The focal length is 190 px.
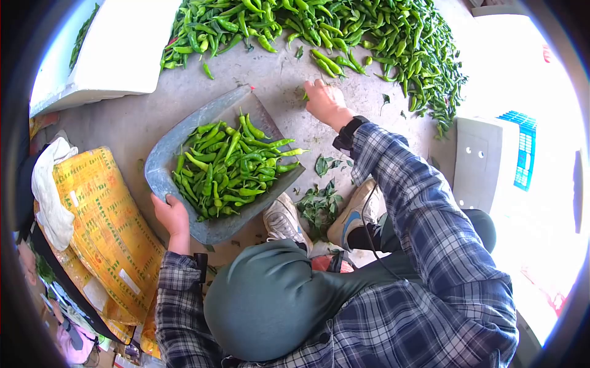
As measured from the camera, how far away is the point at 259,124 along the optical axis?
44.2 cm

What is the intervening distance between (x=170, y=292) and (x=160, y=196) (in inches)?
8.44

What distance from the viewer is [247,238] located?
55.7cm

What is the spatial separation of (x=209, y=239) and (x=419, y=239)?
0.439 m

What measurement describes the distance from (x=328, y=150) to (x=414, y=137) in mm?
335

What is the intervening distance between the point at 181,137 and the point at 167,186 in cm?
12.6

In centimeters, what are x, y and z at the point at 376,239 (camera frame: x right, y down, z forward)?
(20.5, 12.5, 45.8)

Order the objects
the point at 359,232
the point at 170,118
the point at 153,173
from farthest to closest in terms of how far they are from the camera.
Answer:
the point at 359,232
the point at 170,118
the point at 153,173

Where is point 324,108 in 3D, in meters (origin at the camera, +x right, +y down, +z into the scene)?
(0.053, -0.175, 0.365)

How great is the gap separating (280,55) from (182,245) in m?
0.499

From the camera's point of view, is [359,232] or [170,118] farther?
[359,232]

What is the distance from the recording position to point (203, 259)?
356 mm

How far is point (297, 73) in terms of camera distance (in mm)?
412

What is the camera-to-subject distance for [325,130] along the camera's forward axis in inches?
19.15

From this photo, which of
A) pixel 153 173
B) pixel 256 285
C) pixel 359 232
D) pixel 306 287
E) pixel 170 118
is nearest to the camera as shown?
pixel 256 285

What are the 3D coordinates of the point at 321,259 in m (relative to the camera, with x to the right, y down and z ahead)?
(0.081, 0.237, 0.629)

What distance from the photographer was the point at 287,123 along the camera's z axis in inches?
18.12

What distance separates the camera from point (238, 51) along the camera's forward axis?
36.1 centimetres

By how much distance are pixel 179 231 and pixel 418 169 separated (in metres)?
0.448

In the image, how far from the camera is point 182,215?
1.123 ft

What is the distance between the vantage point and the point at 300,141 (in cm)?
48.2

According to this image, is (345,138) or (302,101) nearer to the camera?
(345,138)

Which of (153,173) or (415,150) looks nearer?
(153,173)
